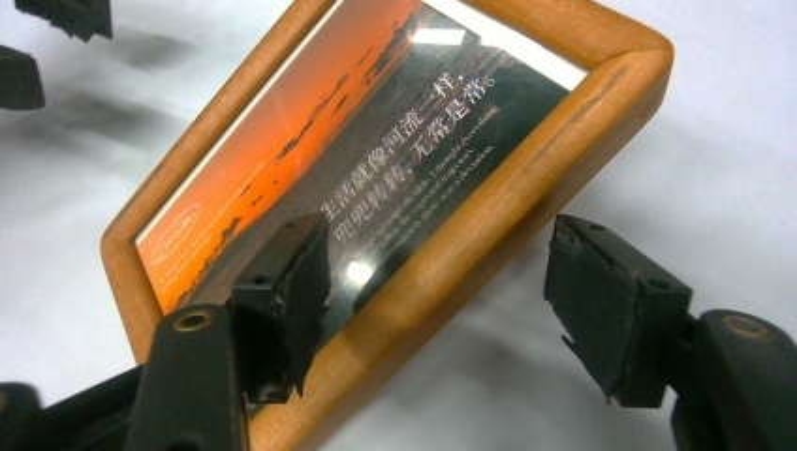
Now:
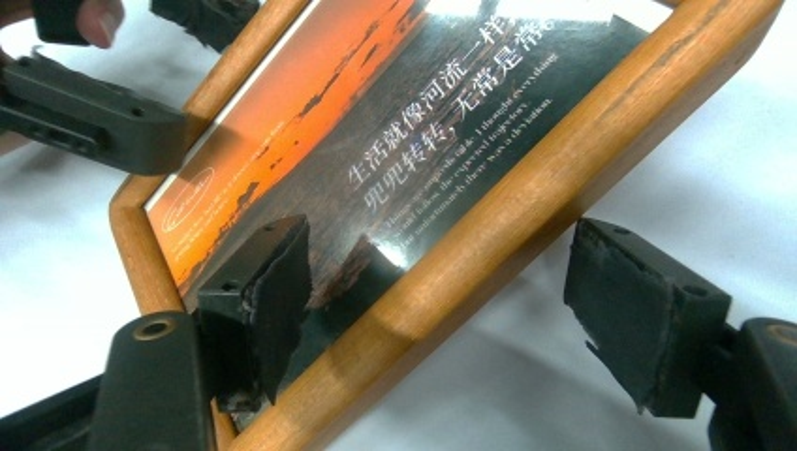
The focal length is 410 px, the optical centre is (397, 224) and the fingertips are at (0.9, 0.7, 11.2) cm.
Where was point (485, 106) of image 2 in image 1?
[438, 151]
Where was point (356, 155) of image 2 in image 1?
[327, 193]
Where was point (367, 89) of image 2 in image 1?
[338, 134]
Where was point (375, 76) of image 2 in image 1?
[344, 123]
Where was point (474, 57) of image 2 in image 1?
[429, 108]
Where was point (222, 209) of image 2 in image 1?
[207, 242]
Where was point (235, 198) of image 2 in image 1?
[220, 232]
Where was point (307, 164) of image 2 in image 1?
[284, 201]
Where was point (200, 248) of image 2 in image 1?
[186, 279]
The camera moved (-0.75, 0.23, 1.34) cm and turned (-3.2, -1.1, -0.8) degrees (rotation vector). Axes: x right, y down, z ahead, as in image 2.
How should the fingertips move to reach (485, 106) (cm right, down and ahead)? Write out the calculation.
Match in image 1: (438, 151)
Lens distortion: small
Without the rotation = (438, 151) rotated by (3.2, 1.1, 0.8) degrees = (448, 128)
Disparity in x = 448 - 485 = -37 px
Pixels from centre = 448 - 397 = 51 px
Depth = (focal length * move right - pixels from centre * move ahead) / disparity = (410 * (-0.75) - 51 * 1.34) / (-37) = (-307.5 - 68.34) / (-37) = -375.84 / (-37) = 10.2 cm
Right of the camera = (x - centre x) * depth / focal length = (485 - 397) * 10.2 / 410 = 2.2 cm
Down from the camera = (y - centre y) * depth / focal length = (106 - 224) * 10.2 / 410 = -2.9 cm
From the fingertips = (right, down, depth) - fingertips = (2.2, -2.9, 10.2) - (0.9, 0.7, 11.2) = (1.3, -3.6, -1.0) cm
Between the fingers? no
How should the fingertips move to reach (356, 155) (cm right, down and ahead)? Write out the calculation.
Match in image 1: (327, 193)
Lens distortion: small
Without the rotation = (327, 193) rotated by (3.2, 1.1, 0.8) degrees = (335, 169)
Disparity in x = 335 - 356 = -21 px
Pixels from centre = 335 - 397 = -62 px
Depth = (focal length * move right - pixels from centre * move ahead) / disparity = (410 * (-0.75) - (-62) * 1.34) / (-21) = (-307.5 - (-83.08)) / (-21) = -224.42 / (-21) = 10.7 cm
Right of the camera = (x - centre x) * depth / focal length = (356 - 397) * 10.7 / 410 = -1.1 cm
Down from the camera = (y - centre y) * depth / focal length = (155 - 224) * 10.7 / 410 = -1.8 cm
From the fingertips = (right, down, depth) - fingertips = (-1.1, -1.8, 10.7) - (0.9, 0.7, 11.2) = (-2.0, -2.5, -0.5) cm
Between the fingers? no
